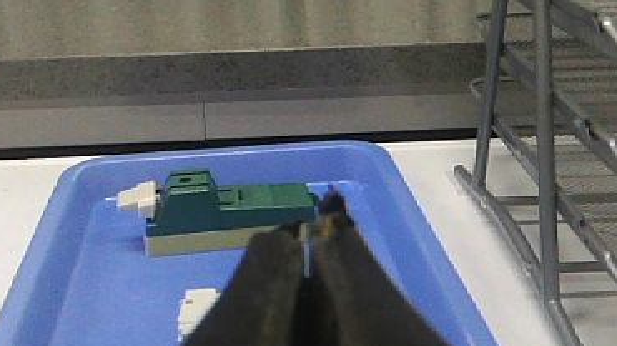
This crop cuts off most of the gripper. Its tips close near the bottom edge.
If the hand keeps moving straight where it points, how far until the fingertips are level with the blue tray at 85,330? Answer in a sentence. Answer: In the gripper's forward direction, the gap from the tips to the blue tray at 85,330 measures 306 mm.
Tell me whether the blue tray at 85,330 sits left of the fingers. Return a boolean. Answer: true
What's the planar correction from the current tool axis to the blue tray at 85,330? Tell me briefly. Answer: You'd move 121 mm to the left and 223 mm down.
